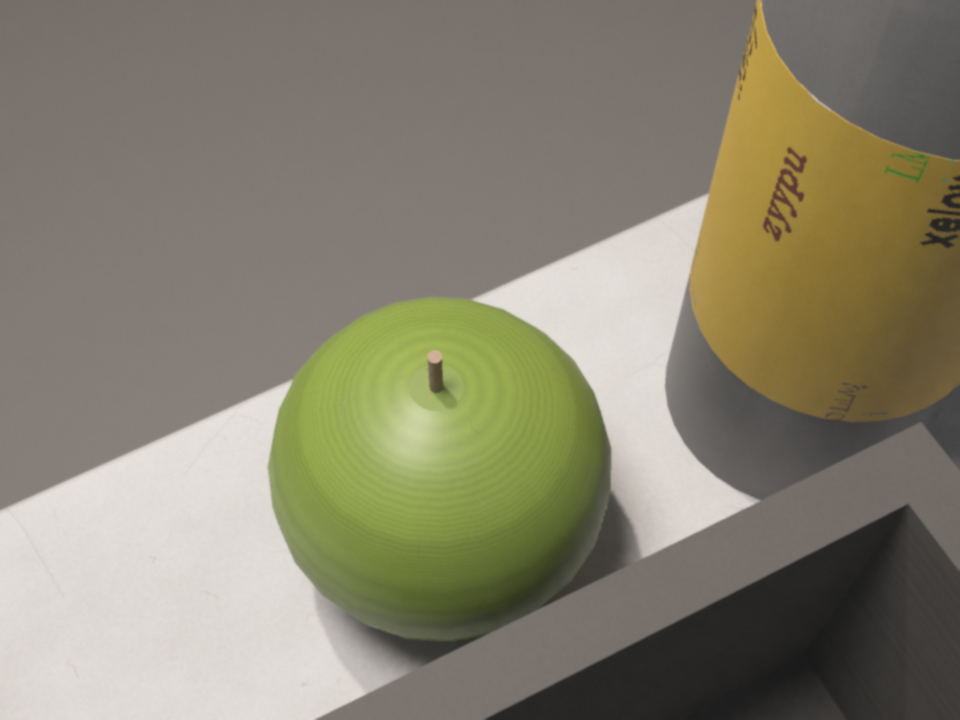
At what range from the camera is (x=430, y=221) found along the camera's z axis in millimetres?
1294

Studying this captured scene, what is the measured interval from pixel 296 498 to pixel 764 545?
0.084m

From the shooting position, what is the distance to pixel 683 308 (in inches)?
10.31

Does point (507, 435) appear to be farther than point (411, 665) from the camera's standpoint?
No

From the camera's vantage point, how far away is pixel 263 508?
270 mm

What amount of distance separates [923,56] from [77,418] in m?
1.103

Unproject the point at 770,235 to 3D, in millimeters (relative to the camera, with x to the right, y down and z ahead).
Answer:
(49, -21, 207)

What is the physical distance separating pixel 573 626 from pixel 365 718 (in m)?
0.033

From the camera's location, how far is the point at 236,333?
1219mm

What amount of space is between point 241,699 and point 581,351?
0.363ft

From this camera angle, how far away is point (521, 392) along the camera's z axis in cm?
21.8

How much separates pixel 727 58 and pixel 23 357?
0.842 metres

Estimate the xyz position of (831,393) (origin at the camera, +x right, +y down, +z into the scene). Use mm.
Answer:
(66, 6, 229)

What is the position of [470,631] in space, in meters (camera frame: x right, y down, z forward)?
(-0.002, 0.050, 0.227)

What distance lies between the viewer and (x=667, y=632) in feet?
0.596

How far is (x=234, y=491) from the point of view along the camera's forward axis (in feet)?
0.895

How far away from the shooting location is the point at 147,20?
145.2cm

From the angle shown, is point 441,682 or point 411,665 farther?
point 411,665

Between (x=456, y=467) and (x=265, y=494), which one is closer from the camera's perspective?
(x=456, y=467)

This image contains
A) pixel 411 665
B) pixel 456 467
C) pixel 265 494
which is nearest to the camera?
pixel 456 467

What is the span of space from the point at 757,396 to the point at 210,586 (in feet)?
0.397

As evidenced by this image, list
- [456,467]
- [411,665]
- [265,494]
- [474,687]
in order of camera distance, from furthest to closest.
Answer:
[265,494] > [411,665] > [456,467] > [474,687]

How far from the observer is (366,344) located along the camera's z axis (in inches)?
8.83
